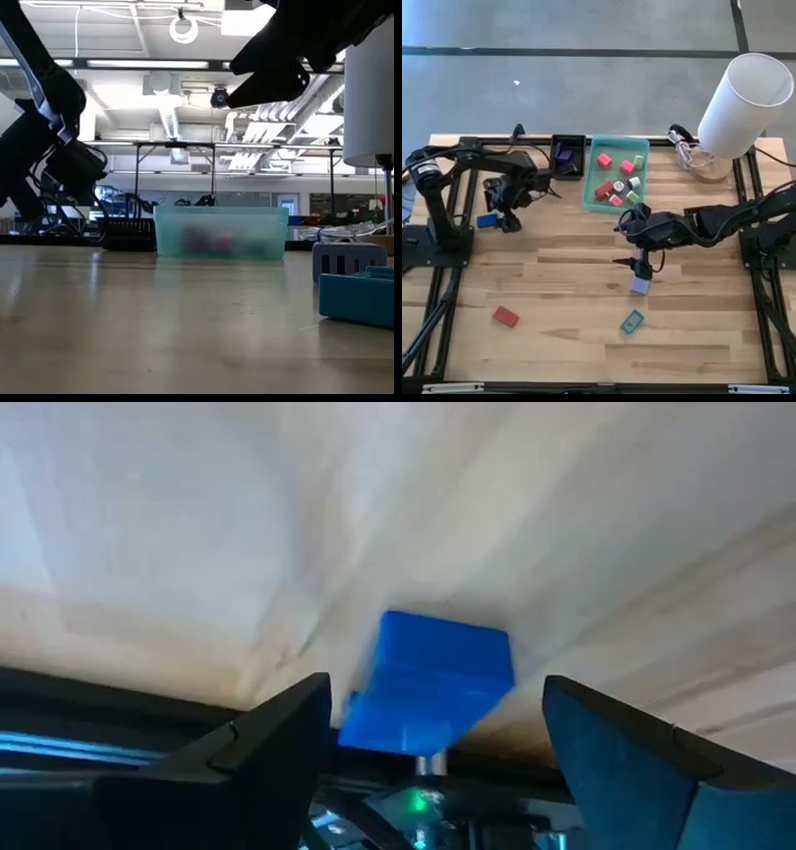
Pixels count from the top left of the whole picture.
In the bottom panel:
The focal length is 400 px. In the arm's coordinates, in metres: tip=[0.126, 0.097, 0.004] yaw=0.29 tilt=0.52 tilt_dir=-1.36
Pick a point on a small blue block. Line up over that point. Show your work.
Small blue block: at (429, 685)
Spot straight below the gripper: (438, 698)
Offset right in the image ≈ -0.003 m
Offset up in the image ≈ 0.011 m
Image right, in the arm's axes = (cos(yaw), sin(yaw)) = (cos(0.29), sin(0.29)) = (0.958, 0.286)
Image up, in the arm's axes = (-sin(yaw), cos(yaw)) = (-0.286, 0.958)
Move = offset right · image right + offset up · image up = -0.003 · (0.958, 0.286) + 0.011 · (-0.286, 0.958) = (-0.006, 0.010) m
Target = tip + move = (0.126, 0.097) + (-0.006, 0.010) = (0.120, 0.107) m
Distance to move = √((-0.006)² + 0.010²) = 0.012 m
Already lined up (within 0.02 m)? 0.012 < 0.02, so yes
